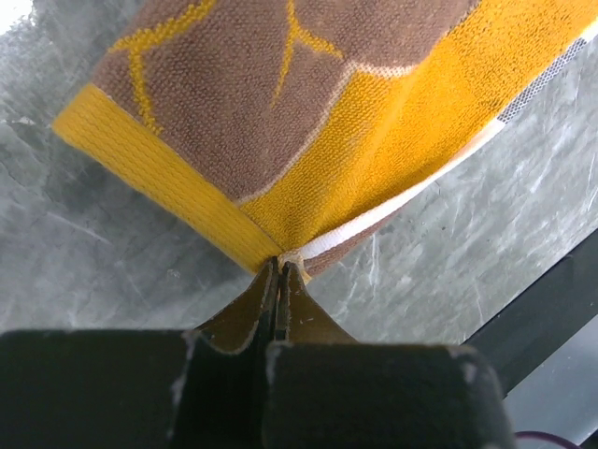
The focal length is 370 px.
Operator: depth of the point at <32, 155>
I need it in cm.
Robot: 10 centimetres
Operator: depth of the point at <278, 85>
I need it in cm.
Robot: 12 centimetres
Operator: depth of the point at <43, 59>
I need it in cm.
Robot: 9 centimetres
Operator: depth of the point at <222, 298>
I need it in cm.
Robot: 16 centimetres
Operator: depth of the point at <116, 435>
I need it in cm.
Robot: 3 centimetres
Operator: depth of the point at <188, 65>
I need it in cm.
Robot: 10 centimetres
